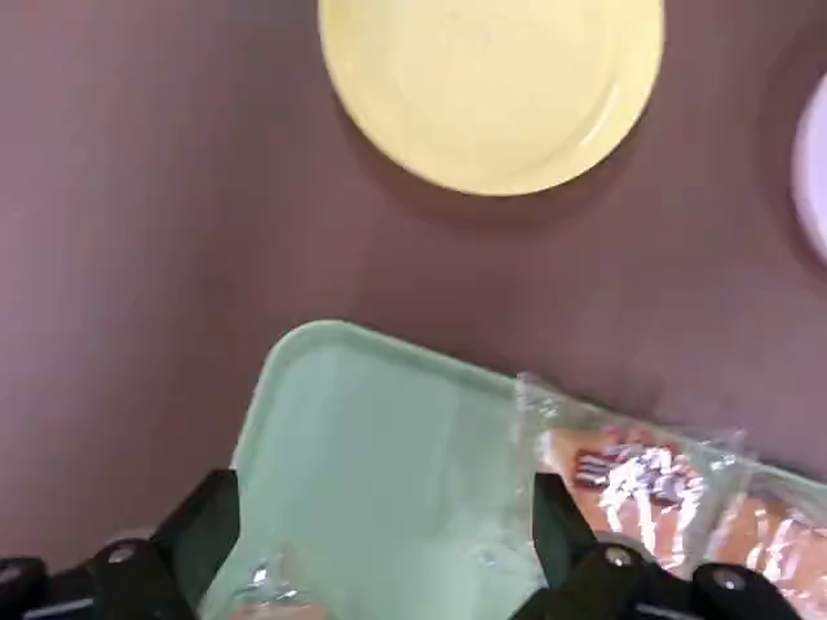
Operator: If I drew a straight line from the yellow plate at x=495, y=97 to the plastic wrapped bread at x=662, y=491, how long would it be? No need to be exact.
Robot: approximately 231 millimetres
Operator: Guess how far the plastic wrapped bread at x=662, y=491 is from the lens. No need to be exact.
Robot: approximately 260 millimetres
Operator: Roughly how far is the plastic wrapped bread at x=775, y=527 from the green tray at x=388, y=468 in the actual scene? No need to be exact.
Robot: approximately 224 millimetres
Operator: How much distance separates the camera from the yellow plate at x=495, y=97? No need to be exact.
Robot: approximately 279 millimetres
